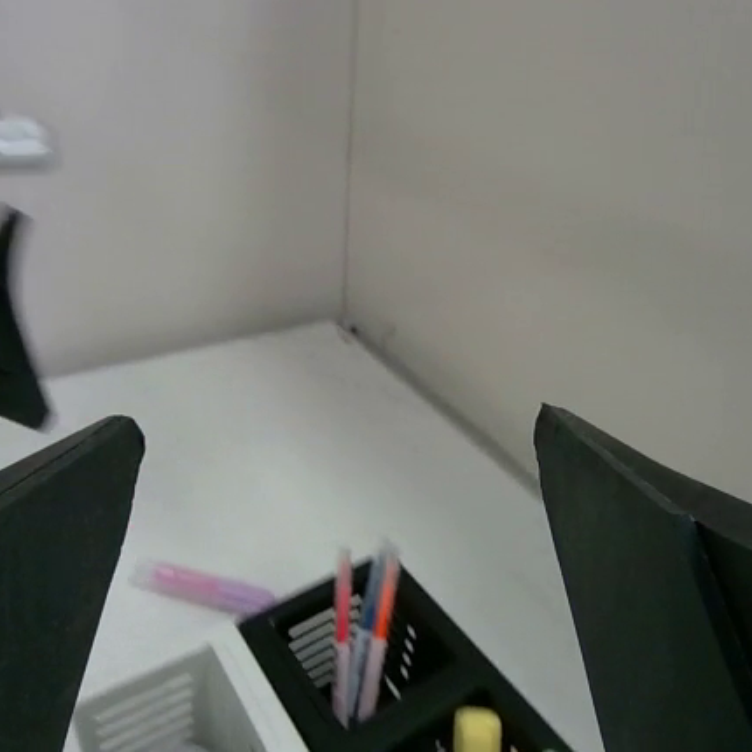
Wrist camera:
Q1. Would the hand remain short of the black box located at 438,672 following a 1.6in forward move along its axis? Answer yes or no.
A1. No

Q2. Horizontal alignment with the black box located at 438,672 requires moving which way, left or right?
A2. Right

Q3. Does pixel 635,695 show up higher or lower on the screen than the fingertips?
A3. Lower

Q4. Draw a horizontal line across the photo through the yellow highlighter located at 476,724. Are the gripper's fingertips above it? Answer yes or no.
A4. Yes

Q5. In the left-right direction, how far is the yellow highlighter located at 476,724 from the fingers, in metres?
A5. Right by 0.063m

